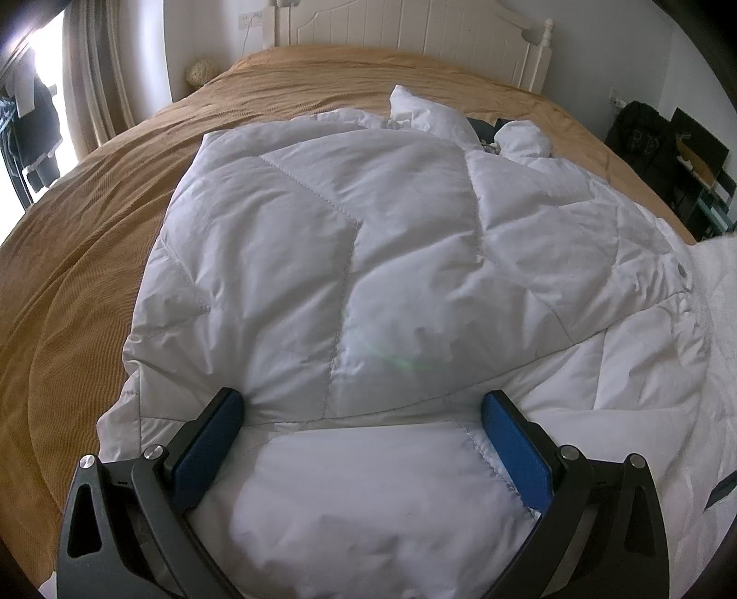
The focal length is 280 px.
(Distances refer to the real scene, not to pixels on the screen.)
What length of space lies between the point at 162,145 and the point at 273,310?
0.334 meters

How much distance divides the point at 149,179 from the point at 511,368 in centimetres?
32.3

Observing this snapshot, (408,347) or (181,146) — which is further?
(181,146)

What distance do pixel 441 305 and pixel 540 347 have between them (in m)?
0.051

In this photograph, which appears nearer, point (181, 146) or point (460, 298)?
point (460, 298)

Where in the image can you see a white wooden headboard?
(414, 32)

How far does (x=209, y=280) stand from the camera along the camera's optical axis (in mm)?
101

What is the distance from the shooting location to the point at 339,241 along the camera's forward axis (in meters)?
0.110

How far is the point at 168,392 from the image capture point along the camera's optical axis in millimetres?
88

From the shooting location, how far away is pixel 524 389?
0.101 metres

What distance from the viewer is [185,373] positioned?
9.3 cm

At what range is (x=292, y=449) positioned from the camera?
0.284 feet

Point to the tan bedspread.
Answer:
[83, 276]

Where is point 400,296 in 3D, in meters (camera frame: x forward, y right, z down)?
(0.101, 0.013, -0.004)

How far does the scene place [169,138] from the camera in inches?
10.05

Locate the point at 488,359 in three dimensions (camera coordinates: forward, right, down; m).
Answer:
(0.100, 0.047, 0.020)

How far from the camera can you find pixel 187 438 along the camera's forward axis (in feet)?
0.212

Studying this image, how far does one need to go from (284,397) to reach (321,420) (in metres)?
0.016

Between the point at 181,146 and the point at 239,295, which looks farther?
the point at 181,146
